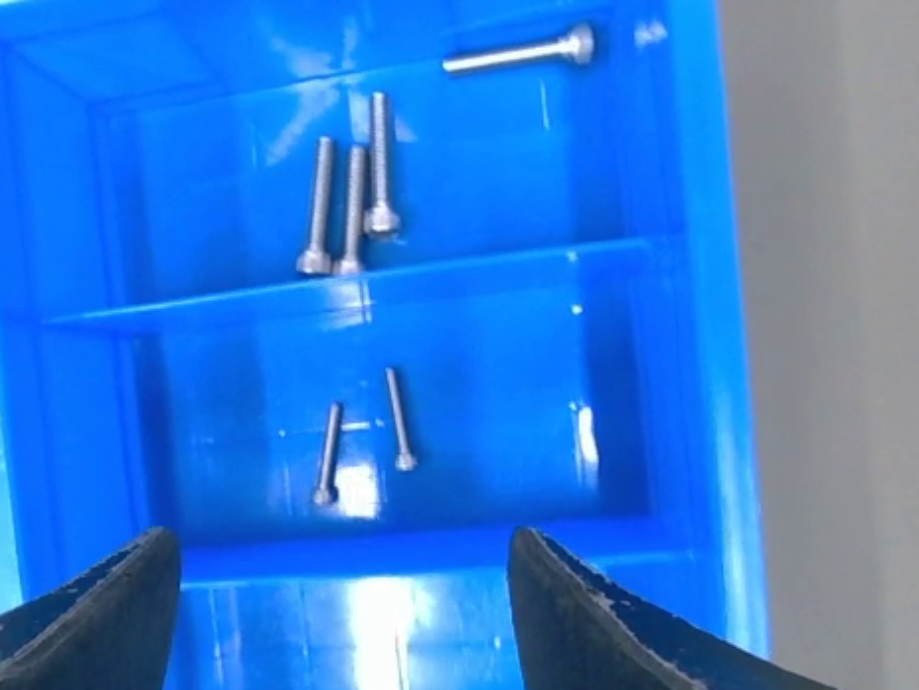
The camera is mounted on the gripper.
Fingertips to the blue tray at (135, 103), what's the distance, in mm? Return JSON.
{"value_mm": 200}
